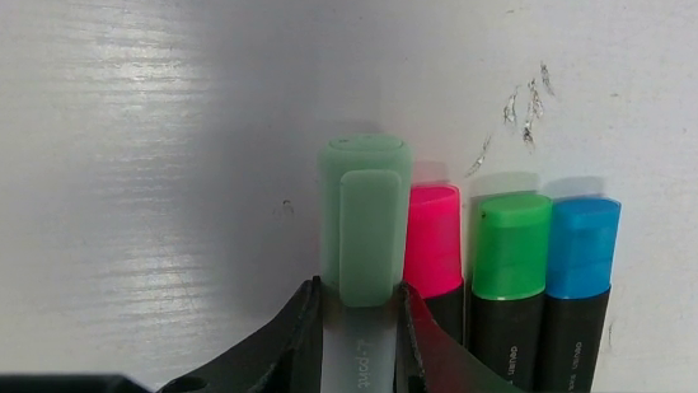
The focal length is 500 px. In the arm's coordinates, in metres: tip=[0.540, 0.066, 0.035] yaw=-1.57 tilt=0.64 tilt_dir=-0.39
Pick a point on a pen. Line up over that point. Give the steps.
Pen: at (584, 223)
Spot straight below the gripper: (363, 295)
Gap right in the image ≈ 0.076 m
Gap up in the image ≈ 0.017 m
Image right, in the arm's axes = (cos(yaw), sin(yaw)) = (cos(-1.57), sin(-1.57)) = (0.001, -1.000)
Image up, in the arm's axes = (-sin(yaw), cos(yaw)) = (1.000, 0.001)
Move = gap right × image right + gap up × image up = 0.076 × (0.001, -1.000) + 0.017 × (1.000, 0.001) = (0.017, -0.076) m
New position = tip + move = (0.540, 0.066) + (0.017, -0.076) = (0.557, -0.010) m
Length of the move = √(0.017² + (-0.076)²) = 0.078 m
Lined up before moving (within 0.02 m)? 0.078 ≥ 0.02, so no
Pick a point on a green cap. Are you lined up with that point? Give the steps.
Green cap: at (514, 220)
Spot straight below the gripper: (363, 295)
Gap right in the image ≈ 0.050 m
Gap up in the image ≈ 0.020 m
Image right, in the arm's axes = (cos(yaw), sin(yaw)) = (cos(-1.57), sin(-1.57)) = (0.001, -1.000)
Image up, in the arm's axes = (-sin(yaw), cos(yaw)) = (1.000, 0.001)
Move = gap right × image right + gap up × image up = 0.050 × (0.001, -1.000) + 0.020 × (1.000, 0.001) = (0.020, -0.050) m
New position = tip + move = (0.540, 0.066) + (0.020, -0.050) = (0.560, 0.016) m
Length of the move = √(0.020² + (-0.050)²) = 0.054 m
Lined up (within 0.02 m)? 0.054 ≥ 0.02, so no
